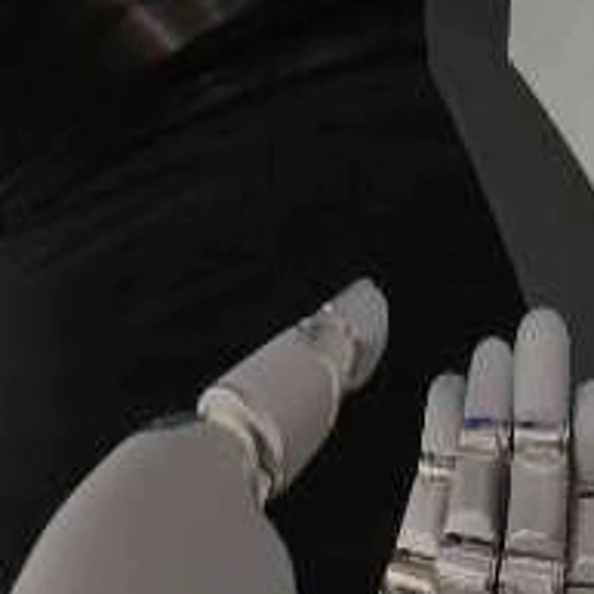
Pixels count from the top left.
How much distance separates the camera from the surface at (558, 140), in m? ~0.295 metres
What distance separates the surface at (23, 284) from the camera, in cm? ~158.0 centimetres
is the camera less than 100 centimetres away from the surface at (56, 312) No
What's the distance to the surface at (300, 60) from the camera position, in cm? ~160.1 centimetres
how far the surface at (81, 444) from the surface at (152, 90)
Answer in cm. ~122.3 centimetres
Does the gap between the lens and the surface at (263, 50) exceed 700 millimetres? Yes
